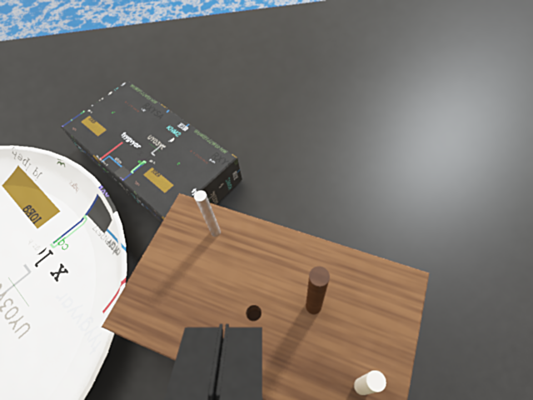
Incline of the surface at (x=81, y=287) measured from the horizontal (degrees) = 0
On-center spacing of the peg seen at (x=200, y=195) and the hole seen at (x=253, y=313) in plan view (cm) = 4.6
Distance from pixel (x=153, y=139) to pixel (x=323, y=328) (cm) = 17.0
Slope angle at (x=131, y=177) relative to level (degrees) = 0
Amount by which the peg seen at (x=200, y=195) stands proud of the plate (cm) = 3.6
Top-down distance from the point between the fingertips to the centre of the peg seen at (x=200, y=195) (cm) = 6.5
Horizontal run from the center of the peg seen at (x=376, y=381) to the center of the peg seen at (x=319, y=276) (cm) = 3.7
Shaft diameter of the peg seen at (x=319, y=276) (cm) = 0.7
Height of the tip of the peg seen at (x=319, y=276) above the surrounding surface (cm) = 4.2
